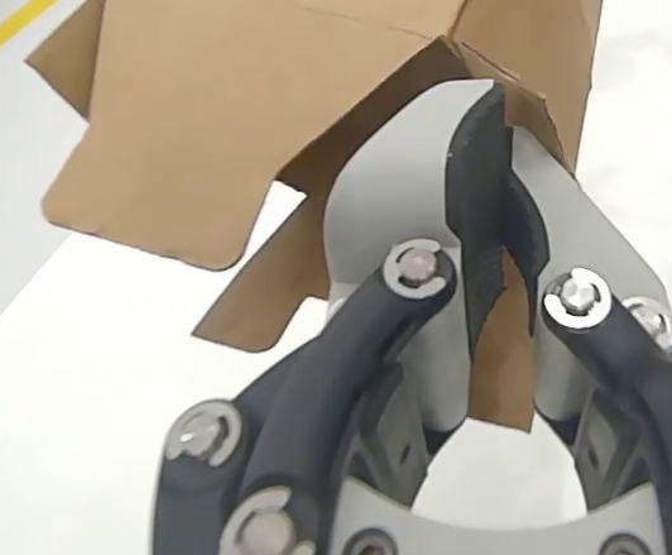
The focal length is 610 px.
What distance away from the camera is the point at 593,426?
8.3 centimetres

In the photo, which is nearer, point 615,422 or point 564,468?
point 615,422

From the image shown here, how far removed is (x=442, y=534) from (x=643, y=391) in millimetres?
29

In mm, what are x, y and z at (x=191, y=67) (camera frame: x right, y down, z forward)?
(-31, -44, 132)

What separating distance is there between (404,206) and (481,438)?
0.30 metres

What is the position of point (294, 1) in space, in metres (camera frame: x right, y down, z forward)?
(-0.011, -0.061, 0.134)

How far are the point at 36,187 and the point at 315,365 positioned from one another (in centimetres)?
164.0

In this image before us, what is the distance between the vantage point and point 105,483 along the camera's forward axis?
42.4cm

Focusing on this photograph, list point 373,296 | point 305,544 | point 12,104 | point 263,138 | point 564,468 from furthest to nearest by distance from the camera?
1. point 12,104
2. point 564,468
3. point 263,138
4. point 373,296
5. point 305,544

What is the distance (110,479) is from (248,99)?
0.35 meters

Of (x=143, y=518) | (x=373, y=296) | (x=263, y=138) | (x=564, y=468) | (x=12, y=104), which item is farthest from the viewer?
(x=12, y=104)

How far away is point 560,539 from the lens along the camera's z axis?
64 mm

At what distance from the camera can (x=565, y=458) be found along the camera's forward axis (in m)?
0.34

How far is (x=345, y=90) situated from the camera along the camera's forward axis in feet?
0.41

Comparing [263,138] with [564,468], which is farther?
[564,468]

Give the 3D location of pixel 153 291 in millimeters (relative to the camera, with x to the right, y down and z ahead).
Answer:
(-127, 7, 483)

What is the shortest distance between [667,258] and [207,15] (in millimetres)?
349

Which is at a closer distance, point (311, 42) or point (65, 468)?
point (311, 42)

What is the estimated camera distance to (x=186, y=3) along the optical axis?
136 millimetres

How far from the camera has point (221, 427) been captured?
0.09 m

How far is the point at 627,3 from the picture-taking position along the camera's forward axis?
0.50 m

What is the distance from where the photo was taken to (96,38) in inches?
5.74
